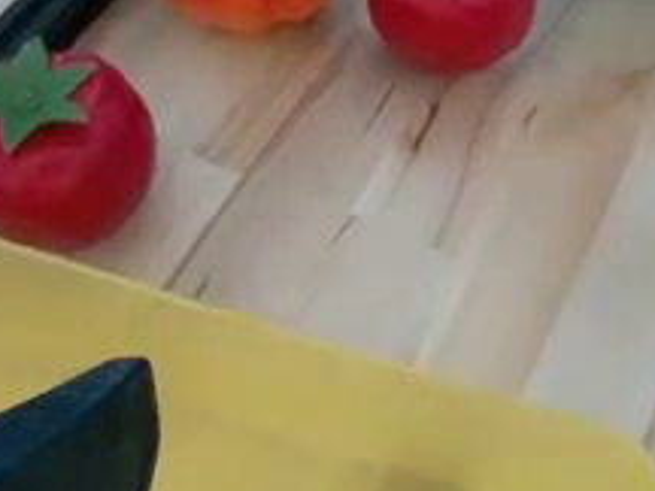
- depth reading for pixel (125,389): 10.1 centimetres
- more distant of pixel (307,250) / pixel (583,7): Pixel (583,7)
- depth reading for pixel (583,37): 42.2 centimetres
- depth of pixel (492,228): 37.2 centimetres
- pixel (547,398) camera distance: 33.7 centimetres
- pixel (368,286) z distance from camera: 36.0 centimetres
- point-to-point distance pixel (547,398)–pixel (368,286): 7.6 centimetres
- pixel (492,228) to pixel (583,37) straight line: 11.0 centimetres
